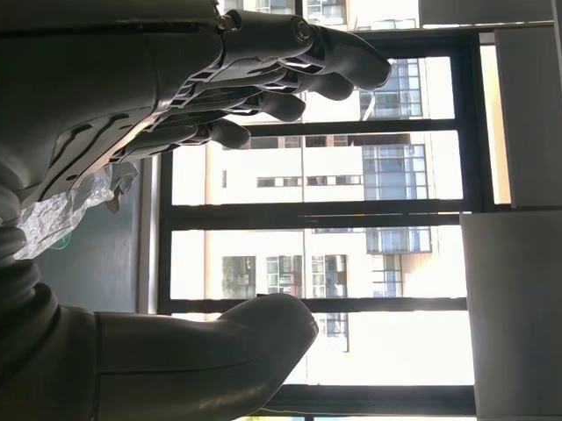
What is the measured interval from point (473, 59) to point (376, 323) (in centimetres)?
150.6

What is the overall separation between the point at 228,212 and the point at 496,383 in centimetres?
156.3

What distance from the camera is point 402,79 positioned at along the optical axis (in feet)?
7.093

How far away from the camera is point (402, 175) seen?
2.104 m

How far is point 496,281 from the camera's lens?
69.79 inches

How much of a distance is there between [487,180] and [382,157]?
1.808 ft

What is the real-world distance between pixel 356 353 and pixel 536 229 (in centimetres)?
108.8

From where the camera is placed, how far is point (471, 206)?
1.944 metres

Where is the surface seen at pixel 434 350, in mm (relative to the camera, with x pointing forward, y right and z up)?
(1950, 795, -728)

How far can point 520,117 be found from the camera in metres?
1.869

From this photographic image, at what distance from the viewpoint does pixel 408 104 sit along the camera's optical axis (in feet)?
7.006

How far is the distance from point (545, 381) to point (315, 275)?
1.150 metres

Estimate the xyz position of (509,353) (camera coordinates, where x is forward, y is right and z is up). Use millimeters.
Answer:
(1698, 1037, -648)

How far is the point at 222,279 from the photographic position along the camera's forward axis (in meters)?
2.203

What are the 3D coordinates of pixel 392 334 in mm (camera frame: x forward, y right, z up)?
(2001, 590, -661)

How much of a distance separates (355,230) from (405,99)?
0.797 metres

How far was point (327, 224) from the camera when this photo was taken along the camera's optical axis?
6.942ft

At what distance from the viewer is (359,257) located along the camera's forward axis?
82.44 inches
